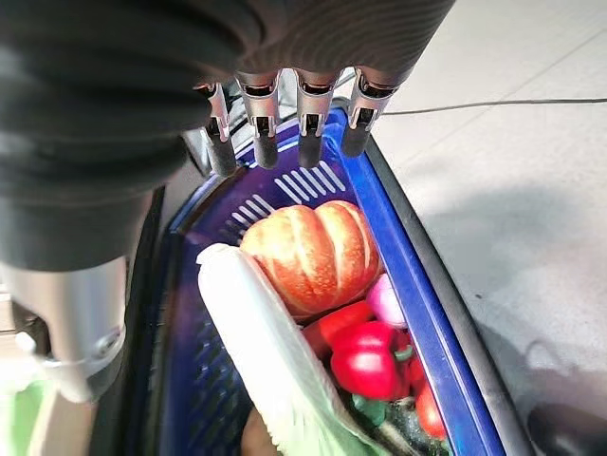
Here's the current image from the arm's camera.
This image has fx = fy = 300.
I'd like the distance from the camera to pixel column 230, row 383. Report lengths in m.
Around 0.403 m
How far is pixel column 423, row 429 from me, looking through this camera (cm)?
Around 31.7 cm
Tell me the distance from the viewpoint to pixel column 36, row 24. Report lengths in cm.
Around 4.0 cm
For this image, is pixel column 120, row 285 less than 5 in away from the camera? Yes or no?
Yes
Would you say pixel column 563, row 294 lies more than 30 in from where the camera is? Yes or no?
No
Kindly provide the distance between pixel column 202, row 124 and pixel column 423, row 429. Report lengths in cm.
Around 37.1 cm
